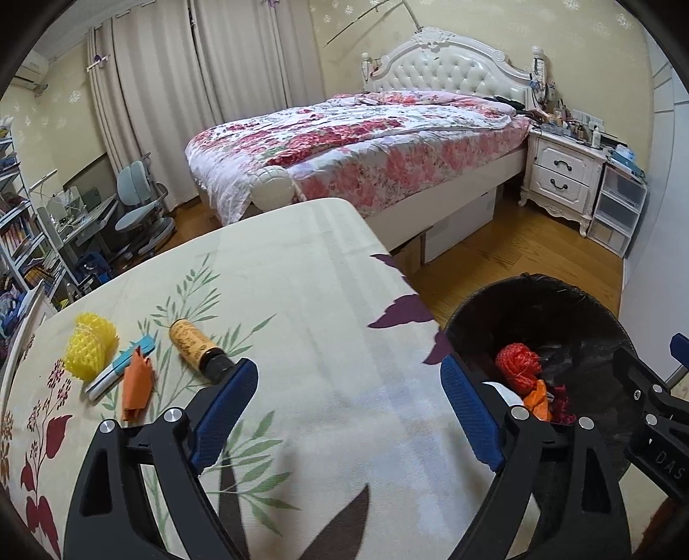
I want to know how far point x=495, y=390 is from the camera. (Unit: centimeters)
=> About 8.1 centimeters
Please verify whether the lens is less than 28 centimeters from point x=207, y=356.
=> Yep
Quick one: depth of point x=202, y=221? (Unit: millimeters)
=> About 2023 millimeters
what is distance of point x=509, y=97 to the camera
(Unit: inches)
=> About 50.6 inches
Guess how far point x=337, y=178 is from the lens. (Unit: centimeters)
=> About 60.5 centimeters
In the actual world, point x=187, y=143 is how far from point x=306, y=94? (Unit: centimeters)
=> About 146.3 centimeters
